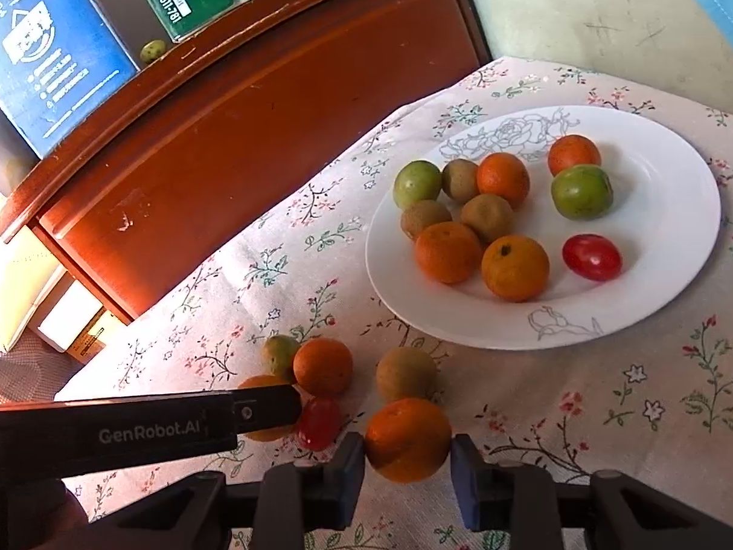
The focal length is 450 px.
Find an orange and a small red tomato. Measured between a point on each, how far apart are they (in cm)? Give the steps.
Orange: pixel (409, 437), depth ≈ 13.2 cm
Small red tomato: pixel (593, 257), depth ≈ 18.5 cm
Offset in the image plane ≈ 10.5 cm
Depth offset = 18.5 − 13.2 = 5.3 cm
Distance = √(offset in the image plane² + depth offset²) = √(10.5² + 5.3²) = 11.8 cm
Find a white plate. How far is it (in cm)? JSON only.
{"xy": [664, 216], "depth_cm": 19.5}
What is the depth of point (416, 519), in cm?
16.9
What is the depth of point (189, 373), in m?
0.283
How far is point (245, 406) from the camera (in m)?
0.168
